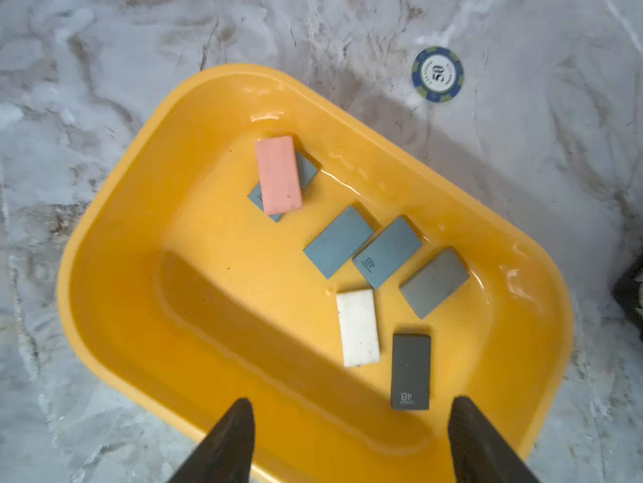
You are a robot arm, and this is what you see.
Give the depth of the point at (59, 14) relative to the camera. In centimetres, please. Depth: 24.2 centimetres.
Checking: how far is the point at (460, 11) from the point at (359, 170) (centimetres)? I'd say 14.9 centimetres.
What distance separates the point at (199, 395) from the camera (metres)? It's 0.185 metres away.
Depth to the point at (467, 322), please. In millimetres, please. Around 223 millimetres.
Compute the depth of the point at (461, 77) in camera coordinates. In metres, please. It's roughly 0.233 metres from the lens.
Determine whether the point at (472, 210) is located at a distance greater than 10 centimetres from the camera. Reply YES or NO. YES.
